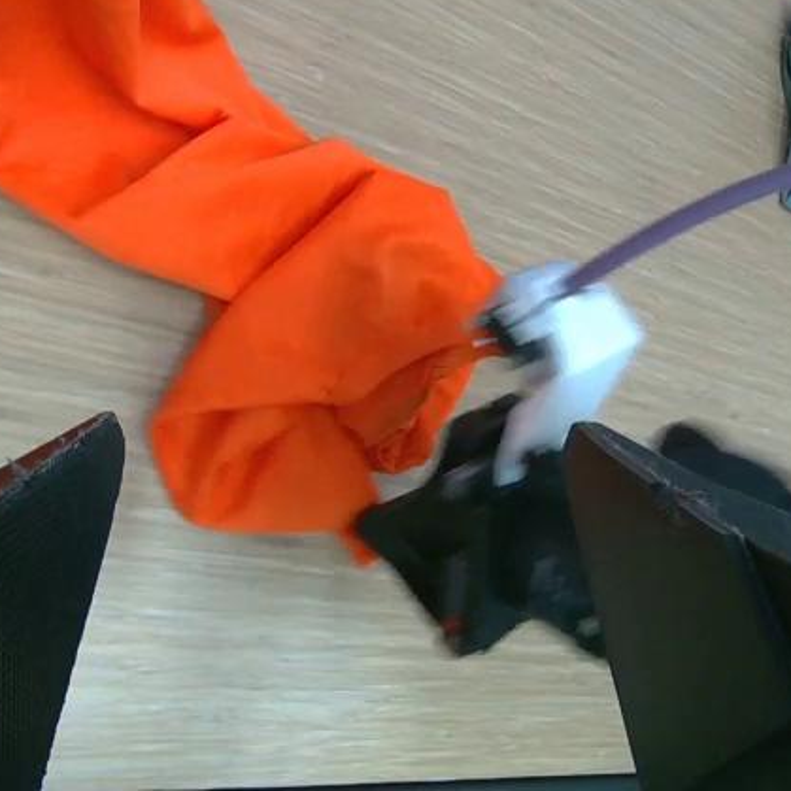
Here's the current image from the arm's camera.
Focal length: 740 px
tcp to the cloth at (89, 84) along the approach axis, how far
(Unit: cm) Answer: For the fingertips to be even with the cloth at (89, 84), the arm must advance 21.1 cm.
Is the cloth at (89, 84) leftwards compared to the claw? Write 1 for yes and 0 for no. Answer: 1
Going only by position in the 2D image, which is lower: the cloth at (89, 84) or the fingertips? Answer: In the 2D image, the fingertips appear lower than the cloth at (89, 84).
